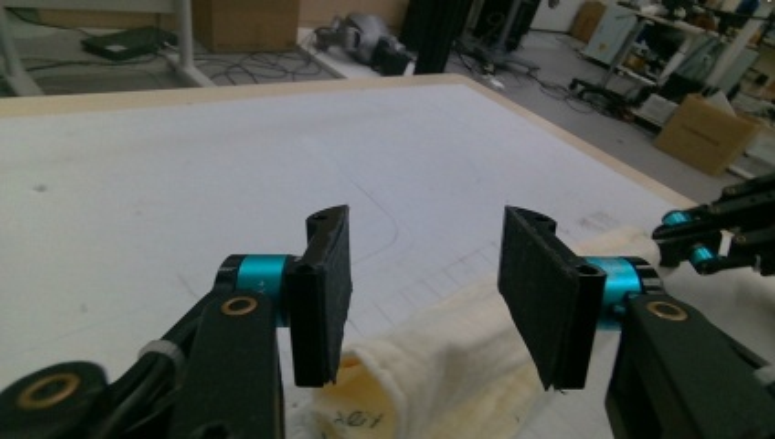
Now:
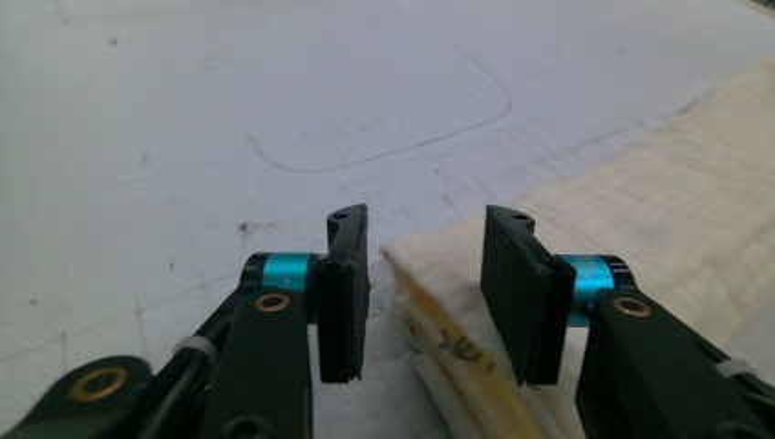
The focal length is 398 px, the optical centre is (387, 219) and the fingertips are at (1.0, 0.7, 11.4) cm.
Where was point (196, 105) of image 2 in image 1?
[129, 250]
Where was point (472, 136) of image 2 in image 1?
[368, 264]
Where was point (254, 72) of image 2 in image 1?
[182, 214]
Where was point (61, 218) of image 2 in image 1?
out of view
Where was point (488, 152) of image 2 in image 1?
[382, 277]
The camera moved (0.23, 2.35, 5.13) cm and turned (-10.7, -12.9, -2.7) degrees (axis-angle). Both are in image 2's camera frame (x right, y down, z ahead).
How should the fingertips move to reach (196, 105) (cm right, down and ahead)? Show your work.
Match in image 1: (129, 250)
Lens distortion: small
With the camera's turn undone = (129, 250) rotated by (10.7, 12.9, 2.7) degrees = (242, 167)
Parallax in y = 167 − 105 = 62 px
Pixels from centre = 167 − 219 = -52 px
Depth = (focal length × move down − pixels from centre × move ahead) ÷ parallax = (398 × 2.35 − (-52) × 5.13) ÷ 62 = (935.3 − (-266.76)) ÷ 62 = 1202.06 ÷ 62 = 19.4 cm
Right of the camera = (x − centre x) × depth ÷ focal length = (196 − 387) × 19.4 ÷ 398 = -9.3 cm
Down from the camera = (y − centre y) × depth ÷ focal length = (105 − 219) × 19.4 ÷ 398 = -5.6 cm
Offset = (right, down, depth) − fingertips = (-9.3, -5.6, 19.4) − (1.0, 0.7, 11.4) = (-10.3, -6.3, 8.0) cm
Is that point where the fingertips would close? no
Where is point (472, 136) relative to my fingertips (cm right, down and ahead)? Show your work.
Match in image 1: (368, 264)
Lens distortion: small
With the camera's turn undone = (368, 264) rotated by (10.7, 12.9, 2.7) degrees = (458, 190)
Parallax in y = 190 − 136 = 54 px
Pixels from centre = 190 − 219 = -29 px
Depth = (focal length × move down − pixels from centre × move ahead) ÷ parallax = (398 × 2.35 − (-29) × 5.13) ÷ 54 = (935.3 − (-148.77)) ÷ 54 = 1084.07 ÷ 54 = 20.1 cm
Right of the camera = (x − centre x) × depth ÷ focal length = (472 − 387) × 20.1 ÷ 398 = 4.3 cm
Down from the camera = (y − centre y) × depth ÷ focal length = (136 − 219) × 20.1 ÷ 398 = -4.2 cm
Offset = (right, down, depth) − fingertips = (4.3, -4.2, 20.1) − (1.0, 0.7, 11.4) = (3.3, -4.9, 8.7) cm
Is that point where the fingertips would close? no
